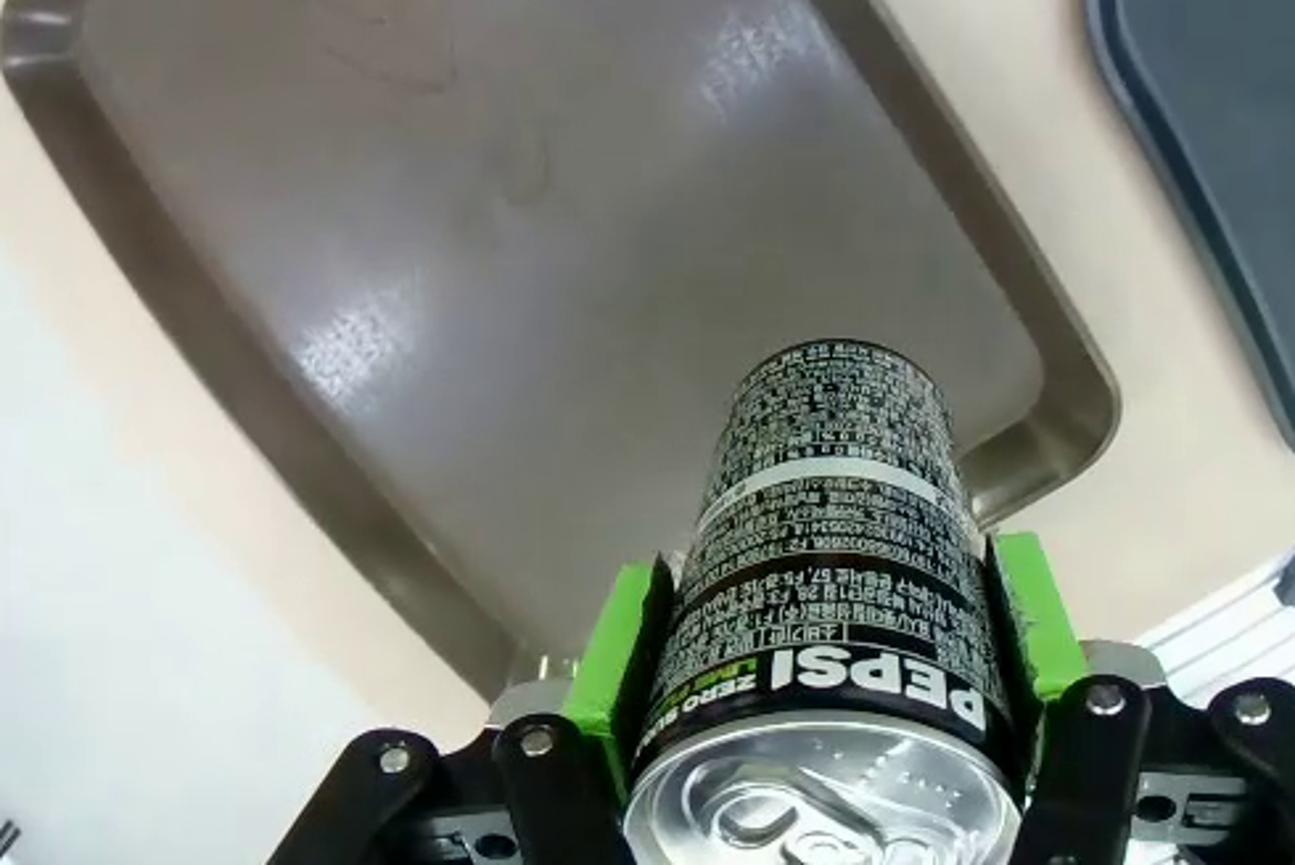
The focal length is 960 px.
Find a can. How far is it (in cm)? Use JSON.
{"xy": [828, 760], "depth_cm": 10.0}
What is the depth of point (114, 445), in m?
0.376
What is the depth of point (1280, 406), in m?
0.329
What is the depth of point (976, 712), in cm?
10.4
